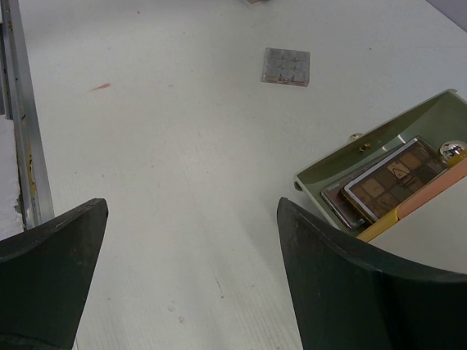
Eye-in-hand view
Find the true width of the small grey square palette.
0.069 meters
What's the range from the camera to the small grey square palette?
0.490 meters
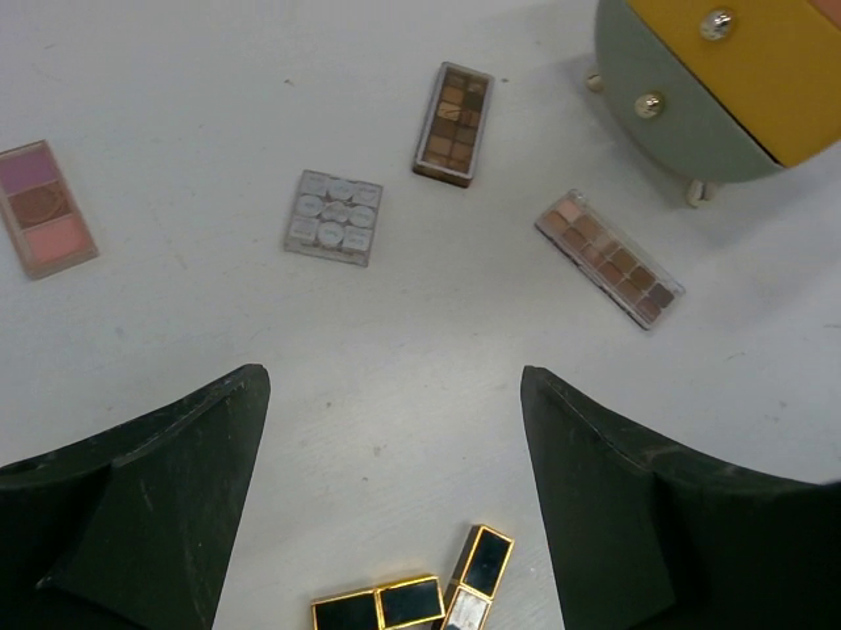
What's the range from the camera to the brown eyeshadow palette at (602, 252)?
0.434 meters
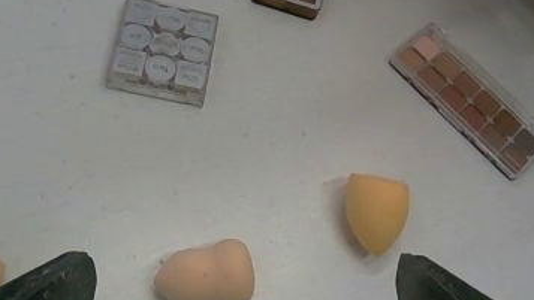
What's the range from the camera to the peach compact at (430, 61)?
0.448 meters
